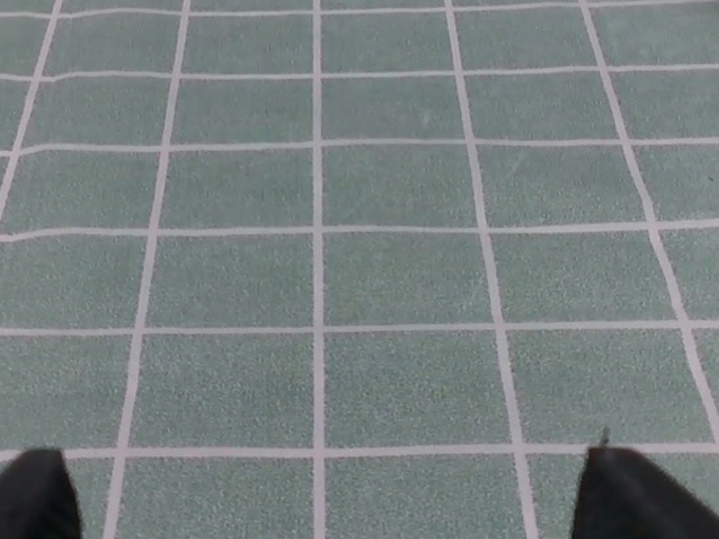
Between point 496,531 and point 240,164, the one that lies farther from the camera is point 240,164.
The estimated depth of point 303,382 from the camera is 11.7 inches.
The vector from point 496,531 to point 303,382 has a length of 2.4 inches.
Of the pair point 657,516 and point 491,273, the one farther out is point 491,273.
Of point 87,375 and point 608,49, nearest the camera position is point 87,375.
